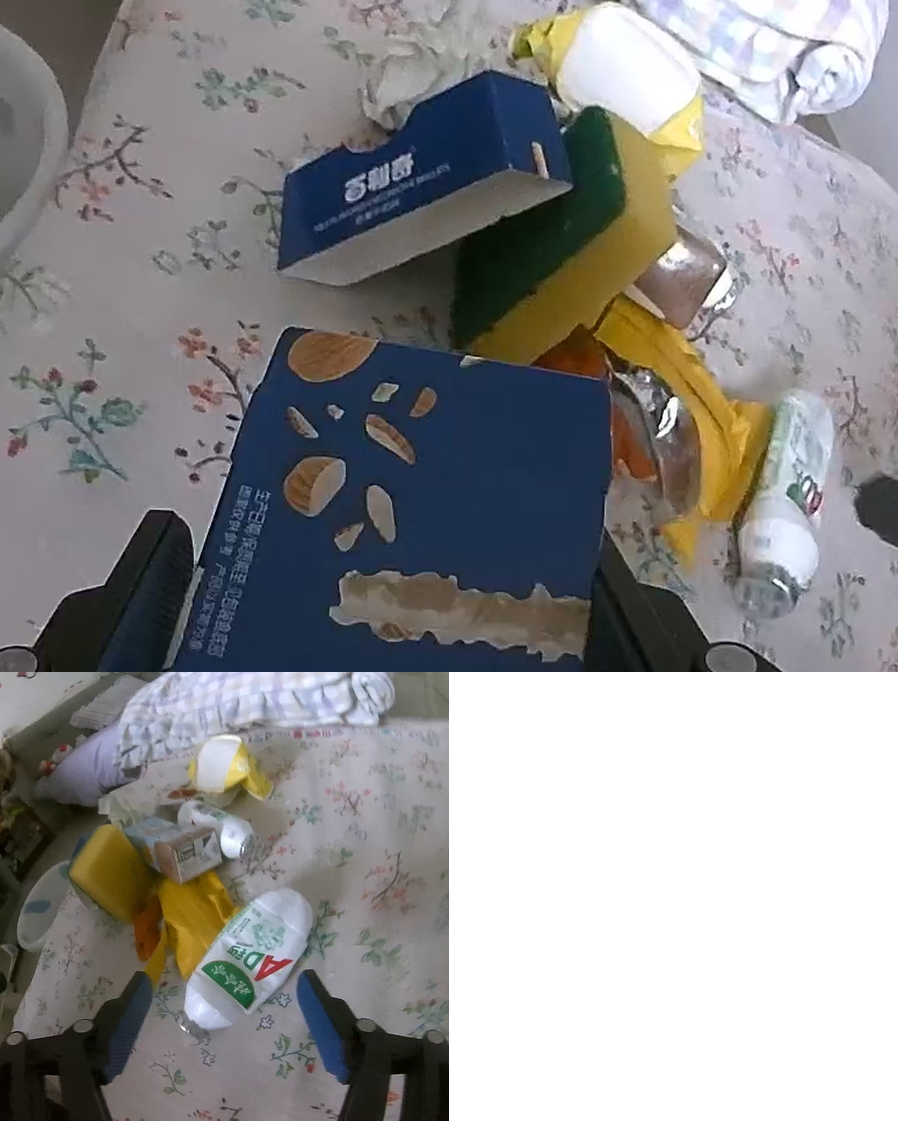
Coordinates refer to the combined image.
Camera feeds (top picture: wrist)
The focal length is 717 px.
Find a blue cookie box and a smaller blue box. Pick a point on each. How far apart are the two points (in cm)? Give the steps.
Blue cookie box: pixel (398, 604), depth: about 8.6 cm
Smaller blue box: pixel (421, 181), depth: about 22.1 cm
Offset across the image: about 8.4 cm
Depth offset = 22.1 - 8.6 = 13.5 cm
Total distance = sqrt(offset across the image^2 + depth offset^2) = sqrt(8.4^2 + 13.5^2) = 15.9 cm
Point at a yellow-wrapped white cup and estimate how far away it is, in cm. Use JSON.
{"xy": [630, 71], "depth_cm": 35.1}
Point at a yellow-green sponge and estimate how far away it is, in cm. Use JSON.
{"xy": [560, 245], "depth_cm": 21.5}
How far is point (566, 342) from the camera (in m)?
0.260
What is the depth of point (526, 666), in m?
0.080
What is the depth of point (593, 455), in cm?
9.7
